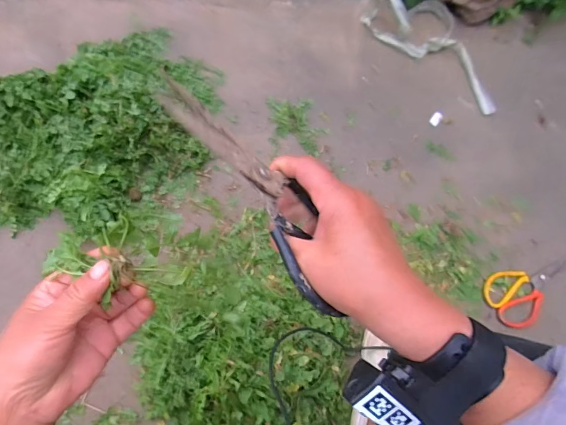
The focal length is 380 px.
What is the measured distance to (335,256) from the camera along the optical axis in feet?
0.77

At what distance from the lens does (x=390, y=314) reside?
0.22m

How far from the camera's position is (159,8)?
0.97 metres

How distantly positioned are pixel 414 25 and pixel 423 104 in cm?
20.6

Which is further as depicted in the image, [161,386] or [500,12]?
[500,12]

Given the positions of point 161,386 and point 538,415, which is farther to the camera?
point 161,386

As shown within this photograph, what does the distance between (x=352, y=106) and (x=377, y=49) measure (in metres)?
0.16

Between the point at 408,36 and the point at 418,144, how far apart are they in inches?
10.86

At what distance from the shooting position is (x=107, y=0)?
100.4cm

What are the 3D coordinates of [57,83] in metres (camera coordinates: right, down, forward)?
(-0.424, -0.240, 0.706)

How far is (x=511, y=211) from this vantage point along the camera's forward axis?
2.585 feet

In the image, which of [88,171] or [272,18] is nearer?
[88,171]

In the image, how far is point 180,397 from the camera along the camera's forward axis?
2.014 feet

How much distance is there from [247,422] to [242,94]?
2.223 feet

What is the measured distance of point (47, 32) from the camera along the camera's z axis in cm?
97.7

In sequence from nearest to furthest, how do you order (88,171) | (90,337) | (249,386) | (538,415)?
(538,415) < (90,337) < (249,386) < (88,171)

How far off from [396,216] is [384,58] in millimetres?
384

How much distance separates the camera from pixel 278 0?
950 millimetres

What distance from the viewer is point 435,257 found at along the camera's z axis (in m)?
0.75

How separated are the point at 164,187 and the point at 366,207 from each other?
625mm

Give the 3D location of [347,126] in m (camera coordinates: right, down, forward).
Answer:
(0.143, -0.189, 0.855)

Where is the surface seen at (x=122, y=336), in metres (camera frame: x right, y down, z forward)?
(-0.127, 0.098, 0.286)

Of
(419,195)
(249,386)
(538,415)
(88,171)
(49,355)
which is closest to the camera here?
(538,415)
